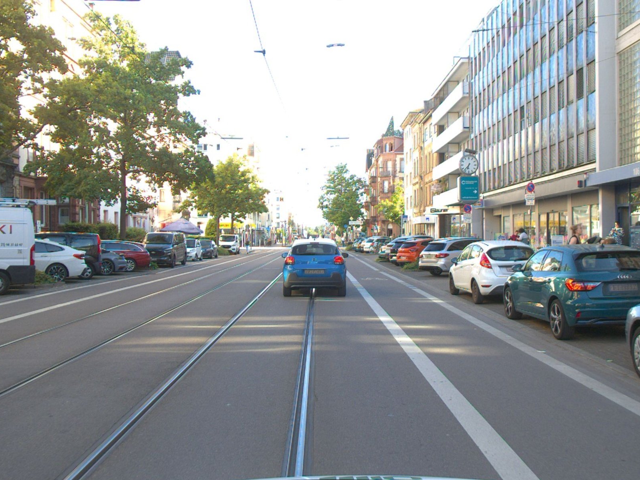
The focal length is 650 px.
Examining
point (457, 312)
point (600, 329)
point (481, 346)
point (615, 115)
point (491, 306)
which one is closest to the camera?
point (481, 346)

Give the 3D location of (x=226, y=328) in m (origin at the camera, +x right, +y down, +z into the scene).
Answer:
(-1.58, 1.42, 10.95)

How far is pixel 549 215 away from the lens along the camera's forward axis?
1455 inches

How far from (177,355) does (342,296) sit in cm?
848

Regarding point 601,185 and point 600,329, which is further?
point 601,185

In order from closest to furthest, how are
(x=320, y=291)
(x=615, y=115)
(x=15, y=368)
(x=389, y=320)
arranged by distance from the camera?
(x=15, y=368)
(x=389, y=320)
(x=320, y=291)
(x=615, y=115)

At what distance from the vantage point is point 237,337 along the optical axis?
10.00m

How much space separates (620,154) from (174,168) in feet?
69.1

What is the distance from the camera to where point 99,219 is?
46.6 m

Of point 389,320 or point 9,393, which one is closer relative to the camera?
point 9,393

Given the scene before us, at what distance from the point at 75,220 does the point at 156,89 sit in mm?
13365

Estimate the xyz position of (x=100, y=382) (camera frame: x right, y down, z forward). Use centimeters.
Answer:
(-236, 146, 700)

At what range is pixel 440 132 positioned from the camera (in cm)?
6692

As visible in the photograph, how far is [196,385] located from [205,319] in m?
5.52

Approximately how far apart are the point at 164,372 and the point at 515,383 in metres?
3.88

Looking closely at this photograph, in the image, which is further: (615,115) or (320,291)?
(615,115)

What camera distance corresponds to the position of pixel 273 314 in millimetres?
12888

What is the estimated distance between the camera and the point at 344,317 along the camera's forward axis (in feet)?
40.7

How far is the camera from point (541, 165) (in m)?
36.0

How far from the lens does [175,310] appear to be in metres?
13.7

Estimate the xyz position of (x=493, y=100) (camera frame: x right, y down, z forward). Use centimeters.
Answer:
(1252, -959, 4616)

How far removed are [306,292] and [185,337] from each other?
320 inches

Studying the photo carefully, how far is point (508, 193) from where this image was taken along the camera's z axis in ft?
132
